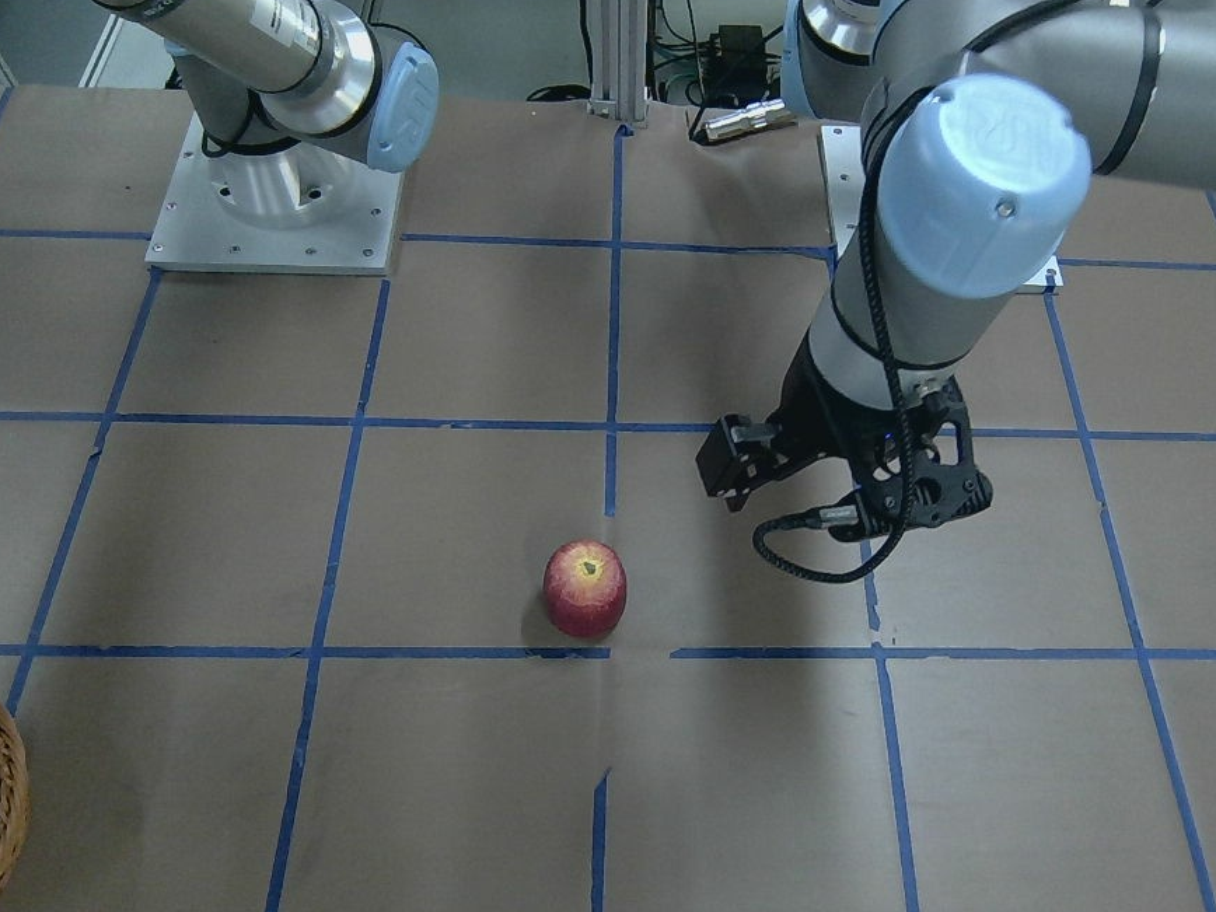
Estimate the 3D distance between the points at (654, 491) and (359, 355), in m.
0.34
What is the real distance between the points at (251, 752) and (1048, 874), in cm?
65.1
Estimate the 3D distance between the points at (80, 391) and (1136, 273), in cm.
113.1
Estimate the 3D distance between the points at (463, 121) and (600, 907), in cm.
90.6
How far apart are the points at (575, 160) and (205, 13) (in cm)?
52.0
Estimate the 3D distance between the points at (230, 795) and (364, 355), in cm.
44.7
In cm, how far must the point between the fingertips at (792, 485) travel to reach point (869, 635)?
26.5
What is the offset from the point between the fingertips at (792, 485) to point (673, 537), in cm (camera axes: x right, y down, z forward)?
-8.4, 4.3, 25.2
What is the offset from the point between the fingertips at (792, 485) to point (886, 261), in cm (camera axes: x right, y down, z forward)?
1.1, -8.7, -25.4
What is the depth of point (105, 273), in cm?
104.1
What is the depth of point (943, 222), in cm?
37.0
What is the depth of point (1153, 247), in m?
1.14
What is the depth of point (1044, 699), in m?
0.85
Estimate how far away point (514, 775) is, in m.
0.80
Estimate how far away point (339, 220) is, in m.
1.08
